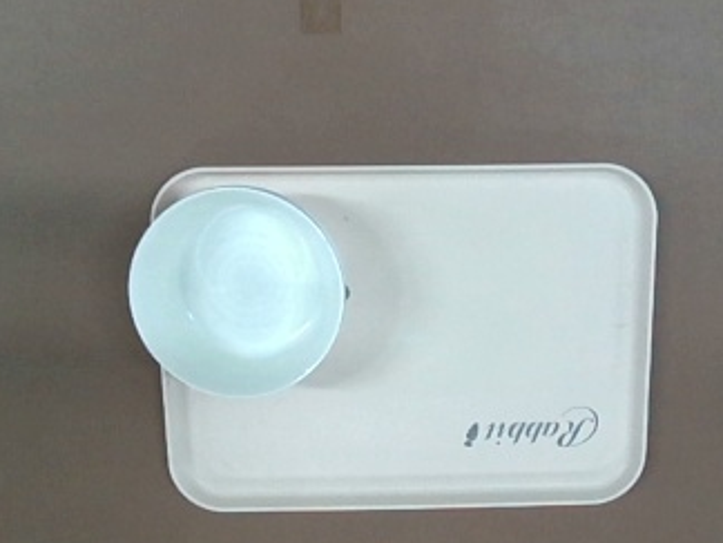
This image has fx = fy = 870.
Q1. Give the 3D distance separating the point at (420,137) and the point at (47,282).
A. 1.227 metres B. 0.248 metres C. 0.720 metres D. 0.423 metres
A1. B

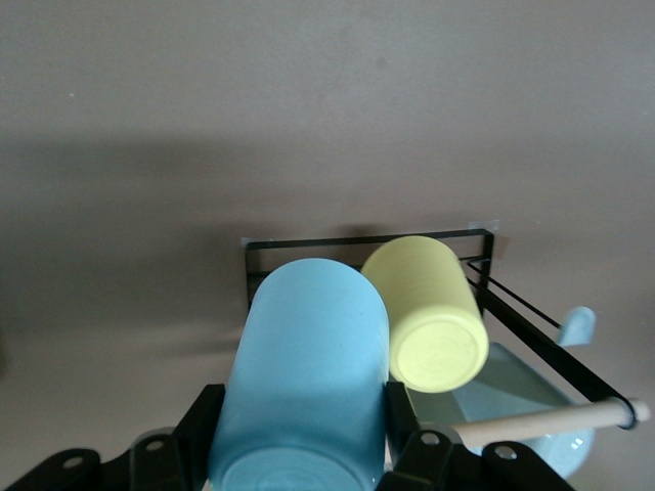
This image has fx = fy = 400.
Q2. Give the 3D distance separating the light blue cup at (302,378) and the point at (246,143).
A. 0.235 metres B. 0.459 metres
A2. A

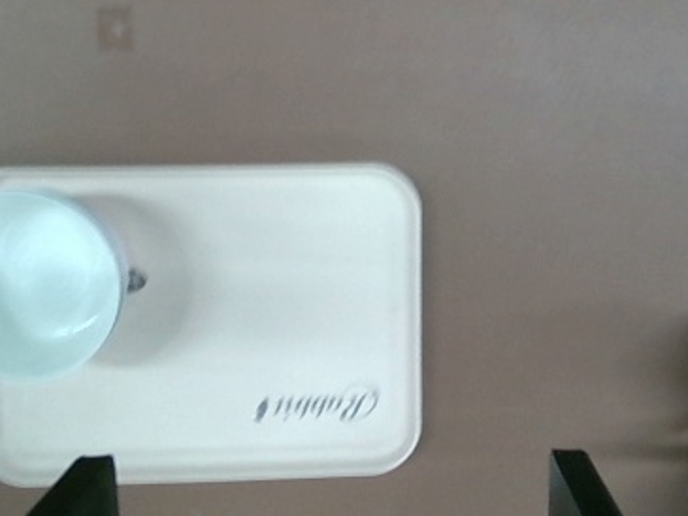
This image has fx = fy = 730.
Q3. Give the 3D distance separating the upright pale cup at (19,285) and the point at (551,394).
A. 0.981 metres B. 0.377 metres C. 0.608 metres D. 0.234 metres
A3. B

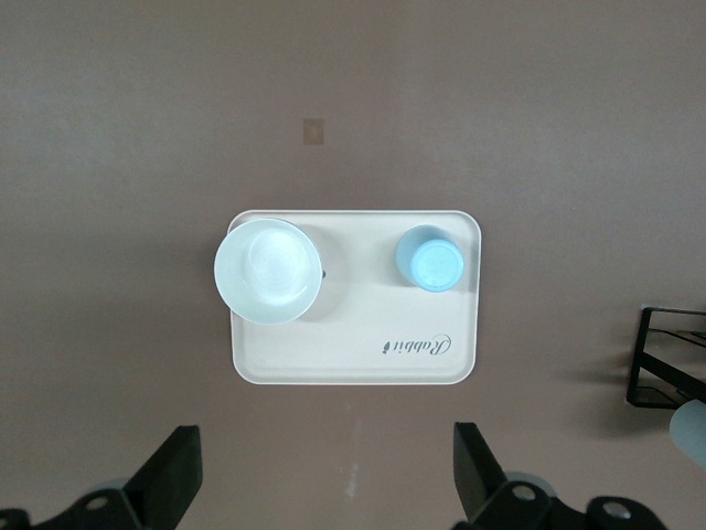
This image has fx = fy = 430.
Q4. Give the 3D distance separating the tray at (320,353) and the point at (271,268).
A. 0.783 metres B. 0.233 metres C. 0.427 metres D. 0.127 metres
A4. D

